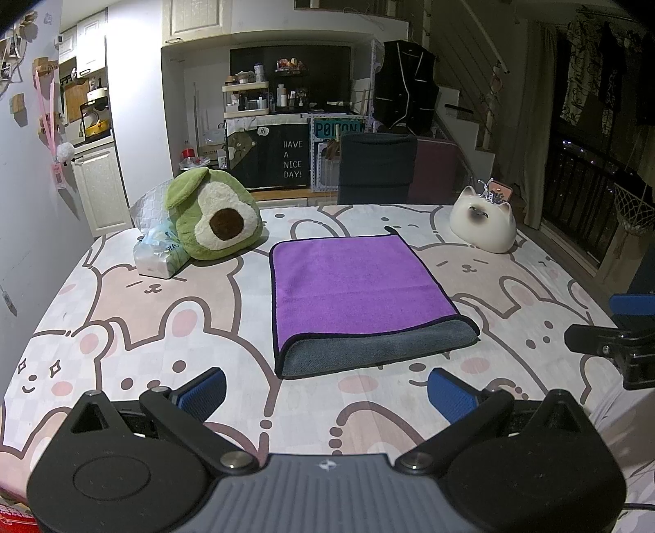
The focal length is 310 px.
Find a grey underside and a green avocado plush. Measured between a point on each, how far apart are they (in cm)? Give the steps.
Grey underside: at (330, 354), depth ~ 36.8 cm
Green avocado plush: at (217, 219), depth ~ 51.7 cm
Offset in the image plane ~ 29.5 cm
Depth offset = 51.7 - 36.8 = 14.9 cm
Total distance = sqrt(offset in the image plane**2 + depth offset**2) = sqrt(29.5**2 + 14.9**2) = 33.0 cm
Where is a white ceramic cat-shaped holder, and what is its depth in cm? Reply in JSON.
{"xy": [485, 224], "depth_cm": 58.8}
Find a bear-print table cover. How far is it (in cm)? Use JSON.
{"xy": [119, 332], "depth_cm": 40.1}
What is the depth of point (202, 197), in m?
0.502
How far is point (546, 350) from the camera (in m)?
0.392
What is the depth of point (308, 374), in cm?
36.6
